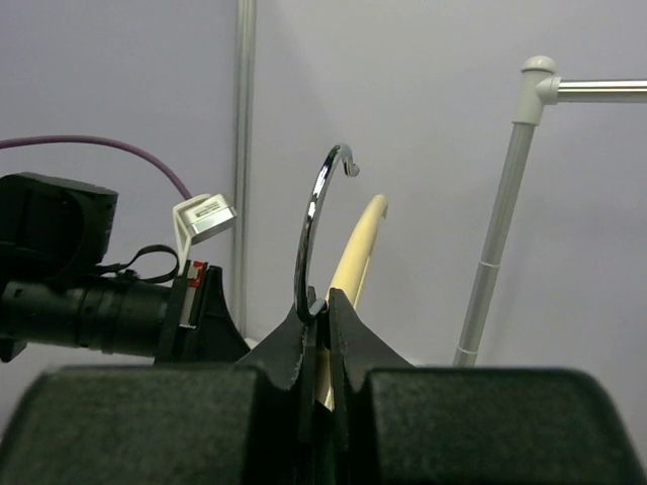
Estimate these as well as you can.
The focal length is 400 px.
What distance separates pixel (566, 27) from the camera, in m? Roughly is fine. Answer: 0.55m
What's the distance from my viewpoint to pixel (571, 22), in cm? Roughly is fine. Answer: 55cm
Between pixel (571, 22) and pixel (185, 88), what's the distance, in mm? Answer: 681mm
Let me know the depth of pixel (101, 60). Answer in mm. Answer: 667mm
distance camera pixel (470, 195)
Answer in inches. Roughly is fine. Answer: 26in
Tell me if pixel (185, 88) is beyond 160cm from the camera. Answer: no
